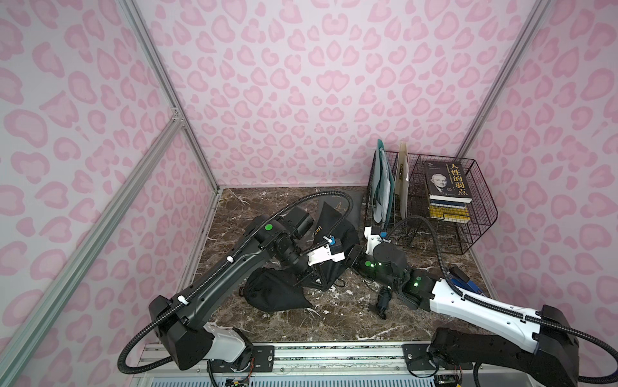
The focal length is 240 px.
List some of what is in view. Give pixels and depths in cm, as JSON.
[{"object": "dark green hair dryer", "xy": [384, 294], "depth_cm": 84.8}, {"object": "yellow striped book", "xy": [455, 211], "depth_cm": 97.5}, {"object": "black portrait book", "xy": [446, 180], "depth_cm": 94.1}, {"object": "green file folder", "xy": [384, 203], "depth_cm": 92.0}, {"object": "black wire file rack", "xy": [429, 193], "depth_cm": 89.3}]
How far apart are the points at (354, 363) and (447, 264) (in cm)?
51.9
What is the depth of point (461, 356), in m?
0.602
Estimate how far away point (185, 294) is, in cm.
42.1
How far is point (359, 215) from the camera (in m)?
1.113
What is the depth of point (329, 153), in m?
1.133
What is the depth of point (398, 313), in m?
0.838
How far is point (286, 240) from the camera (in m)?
0.507
